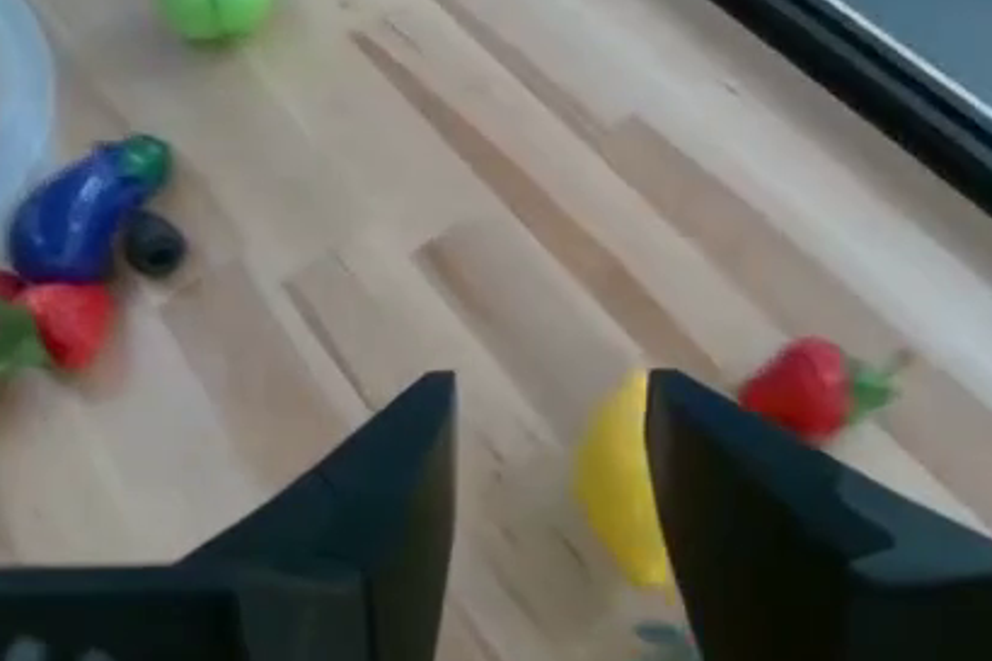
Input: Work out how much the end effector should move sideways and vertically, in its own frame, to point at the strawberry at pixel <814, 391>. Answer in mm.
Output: 93mm to the right and 67mm down
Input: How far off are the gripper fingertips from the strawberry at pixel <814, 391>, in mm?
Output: 168mm
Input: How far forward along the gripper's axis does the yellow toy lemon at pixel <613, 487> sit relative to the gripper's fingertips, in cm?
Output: 10.5cm
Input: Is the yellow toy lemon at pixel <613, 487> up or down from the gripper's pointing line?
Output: down
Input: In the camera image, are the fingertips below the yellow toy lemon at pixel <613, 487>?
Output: no
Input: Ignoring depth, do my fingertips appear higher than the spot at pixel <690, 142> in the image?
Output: no
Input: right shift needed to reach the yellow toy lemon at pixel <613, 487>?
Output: yes
